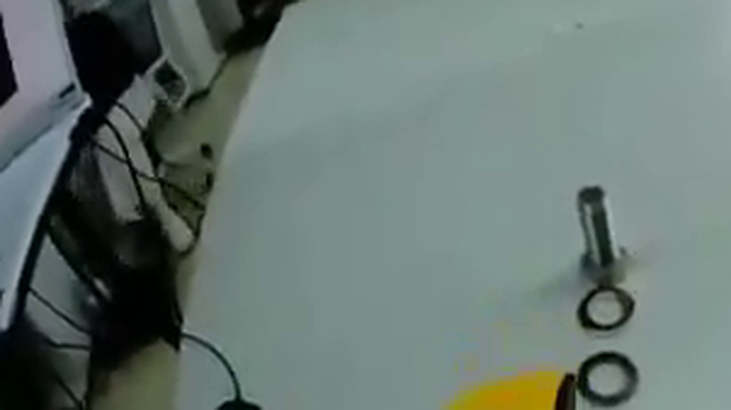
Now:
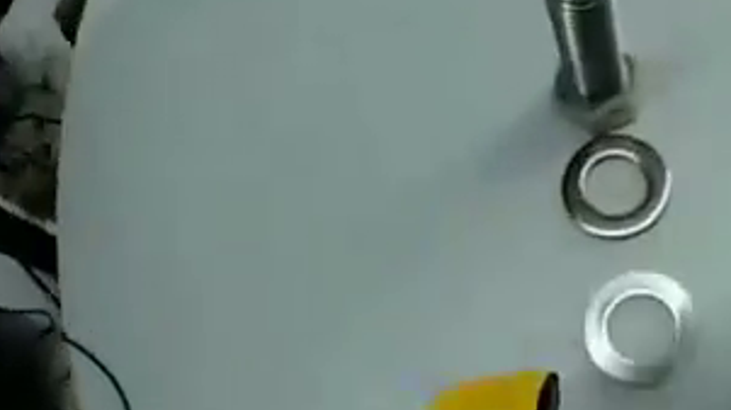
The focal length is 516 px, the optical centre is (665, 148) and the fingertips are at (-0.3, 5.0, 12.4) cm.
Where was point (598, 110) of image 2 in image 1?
[601, 272]
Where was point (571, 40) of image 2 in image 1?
[592, 234]
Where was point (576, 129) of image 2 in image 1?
[590, 281]
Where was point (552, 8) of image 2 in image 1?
[581, 215]
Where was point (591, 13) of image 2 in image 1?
[599, 220]
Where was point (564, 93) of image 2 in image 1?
[586, 262]
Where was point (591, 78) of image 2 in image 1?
[600, 256]
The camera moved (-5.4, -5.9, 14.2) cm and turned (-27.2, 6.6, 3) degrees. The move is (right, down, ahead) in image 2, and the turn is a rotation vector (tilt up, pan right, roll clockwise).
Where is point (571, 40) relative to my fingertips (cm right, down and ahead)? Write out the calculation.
Same point in image 1: (592, 234)
Lens distortion: too large to triangulate
Depth: about 14.2 cm
Right of the camera: about -2.7 cm
Down from the camera: about -3.1 cm
From the fingertips = (right, down, depth) - fingertips = (-2.7, -3.1, 14.2) - (-0.3, 5.0, 12.4) = (-2.4, -8.1, 1.8) cm
If I closed now, would that point be between the fingertips? no
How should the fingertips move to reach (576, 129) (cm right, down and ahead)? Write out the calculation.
Same point in image 1: (590, 281)
Lens distortion: too large to triangulate
Depth: about 18.2 cm
Right of the camera = (x - centre x) * depth / focal length = (576 - 665) * 18.2 / 516 = -3.1 cm
Down from the camera = (y - centre y) * depth / focal length = (129 - 148) * 18.2 / 516 = -0.7 cm
From the fingertips = (right, down, depth) - fingertips = (-3.1, -0.7, 18.2) - (-0.3, 5.0, 12.4) = (-2.8, -5.7, 5.8) cm
If I closed now, would that point be between the fingertips? no
